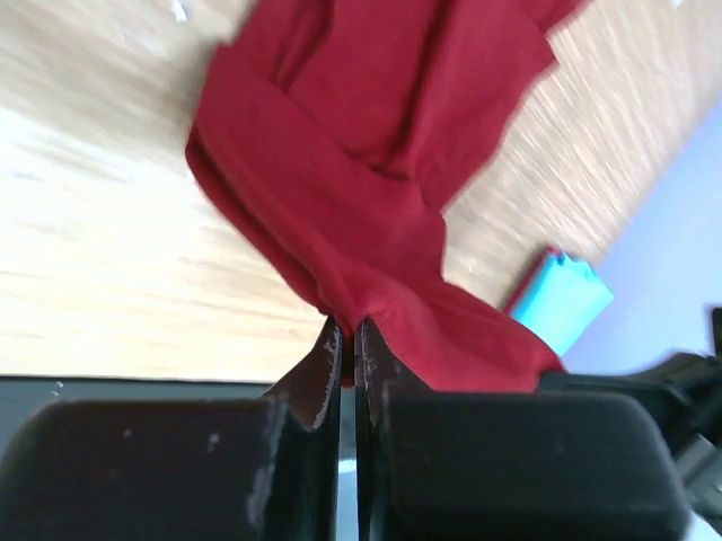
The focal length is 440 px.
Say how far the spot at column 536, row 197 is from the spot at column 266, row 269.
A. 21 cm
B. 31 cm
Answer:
B
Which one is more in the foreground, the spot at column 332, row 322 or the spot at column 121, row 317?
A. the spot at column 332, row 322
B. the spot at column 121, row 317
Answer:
A
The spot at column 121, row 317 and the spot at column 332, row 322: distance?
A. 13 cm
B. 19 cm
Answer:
B
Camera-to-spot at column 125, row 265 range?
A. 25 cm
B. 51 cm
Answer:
A
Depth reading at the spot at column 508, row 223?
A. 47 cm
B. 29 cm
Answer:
A
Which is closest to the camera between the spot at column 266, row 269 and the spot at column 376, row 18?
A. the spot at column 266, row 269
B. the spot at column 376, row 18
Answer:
B
